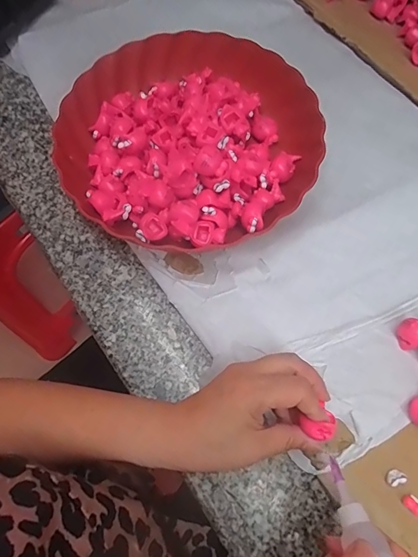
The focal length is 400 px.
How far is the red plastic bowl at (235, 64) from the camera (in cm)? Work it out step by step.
Opposite edges: (53, 140), (324, 140)
True span ≈ 25.7 cm
Span in pixels = 324 - 53 = 271 px
Depth = focal length × true span / span in pixels = 400 × 25.7 / 271 = 37.9 cm
